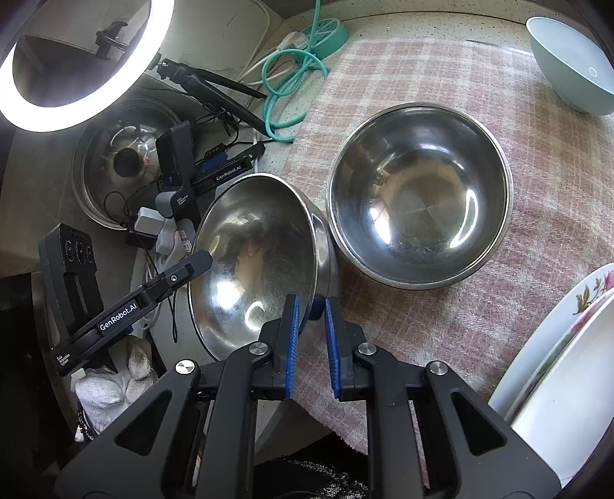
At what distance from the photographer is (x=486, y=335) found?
118 mm

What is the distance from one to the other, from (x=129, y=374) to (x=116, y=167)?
45.6 cm

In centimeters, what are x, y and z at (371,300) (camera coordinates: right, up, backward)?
(4.9, -4.5, -17.4)

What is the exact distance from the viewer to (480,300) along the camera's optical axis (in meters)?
0.13

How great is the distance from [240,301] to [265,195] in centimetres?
9.3

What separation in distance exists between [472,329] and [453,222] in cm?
7.5

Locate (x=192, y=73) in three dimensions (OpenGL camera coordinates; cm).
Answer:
(-16.5, 24.2, -24.6)

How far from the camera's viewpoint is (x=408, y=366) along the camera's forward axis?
7.2 cm

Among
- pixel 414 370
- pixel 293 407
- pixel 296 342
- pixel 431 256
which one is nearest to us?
pixel 414 370

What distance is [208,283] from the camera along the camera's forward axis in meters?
0.20

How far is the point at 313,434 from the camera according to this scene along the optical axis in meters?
0.22

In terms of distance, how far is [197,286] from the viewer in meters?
0.19

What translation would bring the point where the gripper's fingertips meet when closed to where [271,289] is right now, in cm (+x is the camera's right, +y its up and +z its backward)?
(-3.0, 0.0, -5.4)

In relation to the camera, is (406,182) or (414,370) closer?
(414,370)

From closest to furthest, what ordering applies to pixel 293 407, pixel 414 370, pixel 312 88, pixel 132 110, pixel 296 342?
pixel 414 370 < pixel 296 342 < pixel 293 407 < pixel 312 88 < pixel 132 110

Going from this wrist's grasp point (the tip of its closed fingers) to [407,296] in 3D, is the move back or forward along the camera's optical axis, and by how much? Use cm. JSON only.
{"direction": "forward", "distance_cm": 3.0}

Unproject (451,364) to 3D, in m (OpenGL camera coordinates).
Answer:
(0.101, -0.086, -0.128)

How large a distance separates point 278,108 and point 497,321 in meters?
0.40

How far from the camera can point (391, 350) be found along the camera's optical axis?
0.16m

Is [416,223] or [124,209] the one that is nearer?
[416,223]

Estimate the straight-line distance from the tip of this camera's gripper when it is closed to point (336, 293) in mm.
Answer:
18

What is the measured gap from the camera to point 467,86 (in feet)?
0.47

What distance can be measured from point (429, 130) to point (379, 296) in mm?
124

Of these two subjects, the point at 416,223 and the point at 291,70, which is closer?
the point at 416,223

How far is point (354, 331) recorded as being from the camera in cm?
9.3

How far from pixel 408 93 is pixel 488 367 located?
242 millimetres

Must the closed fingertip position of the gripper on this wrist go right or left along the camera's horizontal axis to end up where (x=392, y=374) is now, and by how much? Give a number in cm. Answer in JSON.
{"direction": "right", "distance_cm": 2.6}
